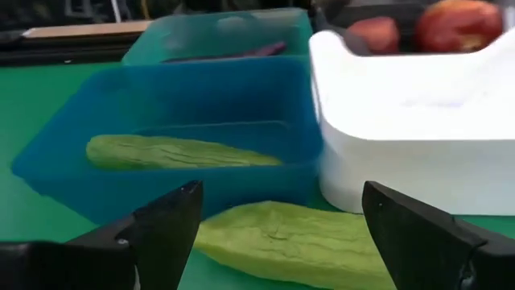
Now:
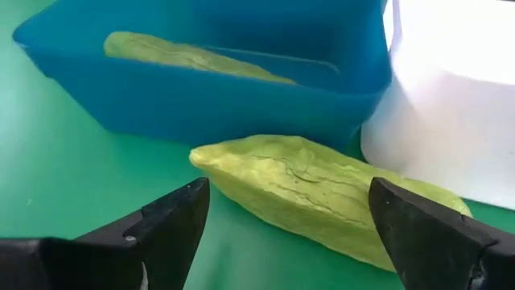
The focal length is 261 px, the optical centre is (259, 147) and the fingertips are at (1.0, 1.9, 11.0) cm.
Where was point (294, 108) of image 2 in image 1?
[256, 181]
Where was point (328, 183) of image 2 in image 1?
[296, 236]
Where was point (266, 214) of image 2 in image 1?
[254, 270]
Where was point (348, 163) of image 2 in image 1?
[309, 214]
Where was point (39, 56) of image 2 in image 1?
[35, 183]
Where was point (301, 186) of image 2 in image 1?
[275, 244]
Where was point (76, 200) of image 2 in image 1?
out of view
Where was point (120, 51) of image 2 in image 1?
[101, 153]
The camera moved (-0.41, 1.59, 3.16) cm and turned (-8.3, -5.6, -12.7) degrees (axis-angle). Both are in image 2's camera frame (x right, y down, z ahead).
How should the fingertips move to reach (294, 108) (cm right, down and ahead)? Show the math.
Match in image 1: (256, 181)
Lens distortion: small
With the camera's turn undone = (256, 181) rotated by (8.3, 5.6, 12.7) degrees = (278, 145)
Disparity in y = 145 - 108 = 37 px
Pixels from centre = 145 - 147 = -2 px
Depth = (focal length * move down - pixels from centre * move ahead) / disparity = (261 * 1.59 - (-2) * 3.16) / 37 = (414.99 - (-6.32)) / 37 = 421.31 / 37 = 11.4 cm
Right of the camera = (x - centre x) * depth / focal length = (294 - 259) * 11.4 / 261 = 1.5 cm
Down from the camera = (y - centre y) * depth / focal length = (108 - 147) * 11.4 / 261 = -1.7 cm
Offset = (right, down, depth) - fingertips = (1.5, -1.7, 11.4) - (1.0, 1.9, 11.0) = (0.5, -3.6, 0.4) cm
If I closed now, would that point be between the fingertips? no
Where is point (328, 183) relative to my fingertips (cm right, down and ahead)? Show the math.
Match in image 1: (296, 236)
Lens distortion: small
With the camera's turn undone = (296, 236) rotated by (8.3, 5.6, 12.7) degrees = (304, 205)
Disparity in x = 304 - 328 = -24 px
Pixels from centre = 304 - 259 = 45 px
Depth = (focal length * move right - pixels from centre * move ahead) / disparity = (261 * (-0.41) - 45 * 3.16) / (-24) = (-107.01 - 142.2) / (-24) = -249.21 / (-24) = 10.4 cm
Right of the camera = (x - centre x) * depth / focal length = (328 - 259) * 10.4 / 261 = 2.7 cm
Down from the camera = (y - centre y) * depth / focal length = (183 - 147) * 10.4 / 261 = 1.4 cm
Offset = (right, down, depth) - fingertips = (2.7, 1.4, 10.4) - (1.0, 1.9, 11.0) = (1.7, -0.5, -0.6) cm
If I closed now, would that point be between the fingertips? yes
